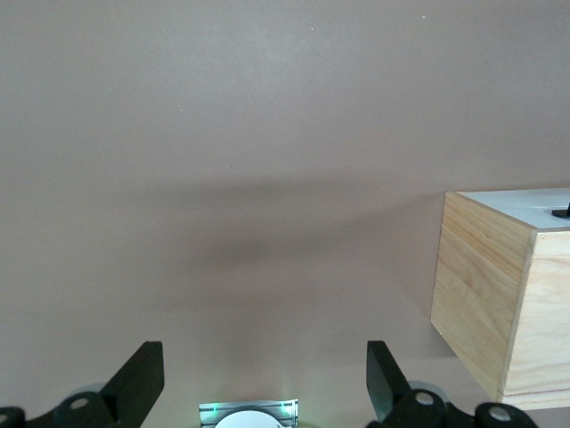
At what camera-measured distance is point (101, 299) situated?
0.592 m

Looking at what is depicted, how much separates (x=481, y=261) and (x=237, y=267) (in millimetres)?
379

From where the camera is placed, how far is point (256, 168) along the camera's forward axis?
54.2 centimetres

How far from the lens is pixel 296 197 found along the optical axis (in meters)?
0.562

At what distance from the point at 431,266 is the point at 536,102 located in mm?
313

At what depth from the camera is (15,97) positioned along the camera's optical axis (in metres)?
0.483

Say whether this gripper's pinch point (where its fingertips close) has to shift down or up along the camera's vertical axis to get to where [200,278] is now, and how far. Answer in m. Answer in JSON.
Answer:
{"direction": "down", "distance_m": 0.042}

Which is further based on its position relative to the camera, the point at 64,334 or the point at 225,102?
the point at 64,334

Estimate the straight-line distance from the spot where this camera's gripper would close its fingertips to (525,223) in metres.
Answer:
0.393

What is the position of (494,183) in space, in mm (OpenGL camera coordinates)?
(351, 59, -581)

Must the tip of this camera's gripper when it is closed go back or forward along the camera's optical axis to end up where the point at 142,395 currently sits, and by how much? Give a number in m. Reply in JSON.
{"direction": "back", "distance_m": 0.034}

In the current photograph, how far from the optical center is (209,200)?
552mm

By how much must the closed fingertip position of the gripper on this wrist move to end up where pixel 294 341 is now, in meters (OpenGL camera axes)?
(0.023, -0.169, -0.484)

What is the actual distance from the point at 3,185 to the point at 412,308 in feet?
2.340

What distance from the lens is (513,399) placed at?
0.464 m

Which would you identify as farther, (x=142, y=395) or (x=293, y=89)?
(x=293, y=89)

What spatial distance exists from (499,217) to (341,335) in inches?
13.73

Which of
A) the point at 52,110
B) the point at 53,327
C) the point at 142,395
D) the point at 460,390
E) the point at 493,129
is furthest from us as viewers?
the point at 460,390

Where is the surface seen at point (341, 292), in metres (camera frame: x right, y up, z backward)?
(0.097, -0.135, -0.624)

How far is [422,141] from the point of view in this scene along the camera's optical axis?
0.549 metres

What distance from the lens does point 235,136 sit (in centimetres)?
52.4

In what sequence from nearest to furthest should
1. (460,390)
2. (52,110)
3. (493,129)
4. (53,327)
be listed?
1. (52,110)
2. (493,129)
3. (53,327)
4. (460,390)

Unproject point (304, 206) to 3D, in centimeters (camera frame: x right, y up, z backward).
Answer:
(2.7, 1.9, -56.7)

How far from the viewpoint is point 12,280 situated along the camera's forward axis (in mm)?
569

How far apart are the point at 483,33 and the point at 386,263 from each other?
0.386 m

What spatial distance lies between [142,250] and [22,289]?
0.217 metres

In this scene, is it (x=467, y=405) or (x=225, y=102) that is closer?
(x=225, y=102)
